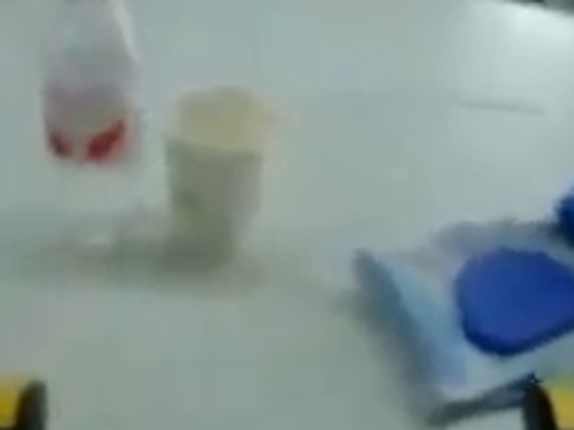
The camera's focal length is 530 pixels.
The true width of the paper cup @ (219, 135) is 5.1 centimetres.
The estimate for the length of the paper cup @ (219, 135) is 10.2 centimetres.
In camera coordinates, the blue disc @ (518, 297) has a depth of 29.5 centimetres.
